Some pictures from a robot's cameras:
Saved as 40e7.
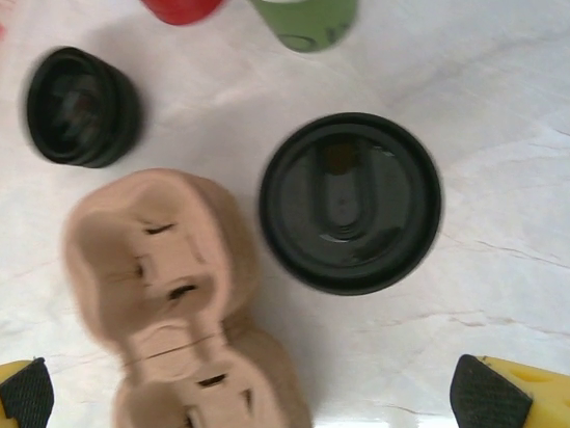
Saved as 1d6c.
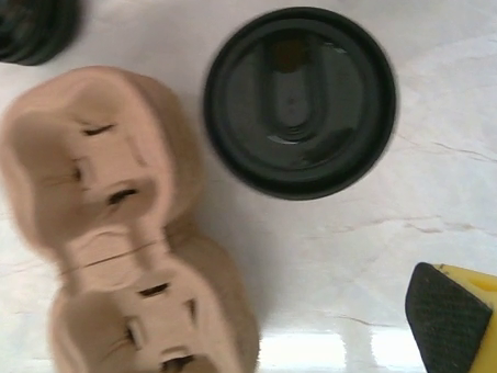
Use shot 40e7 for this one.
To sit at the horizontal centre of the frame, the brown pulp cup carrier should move right.
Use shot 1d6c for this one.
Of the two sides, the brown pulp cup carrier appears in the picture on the left.
